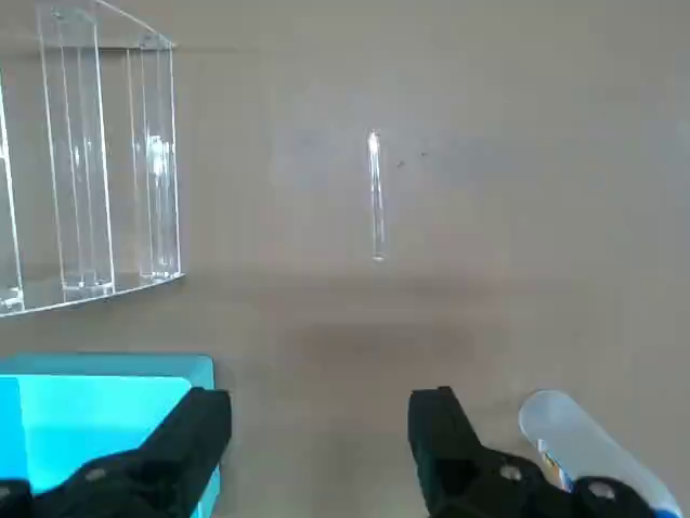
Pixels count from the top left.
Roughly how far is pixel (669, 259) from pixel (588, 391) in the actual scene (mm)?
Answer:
Around 218 mm.
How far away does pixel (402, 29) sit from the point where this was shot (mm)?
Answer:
Around 549 mm.
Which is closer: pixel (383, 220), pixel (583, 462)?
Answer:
Pixel (583, 462).
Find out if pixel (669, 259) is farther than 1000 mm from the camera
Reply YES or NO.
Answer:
NO.
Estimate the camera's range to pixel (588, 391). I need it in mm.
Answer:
Around 603 mm.
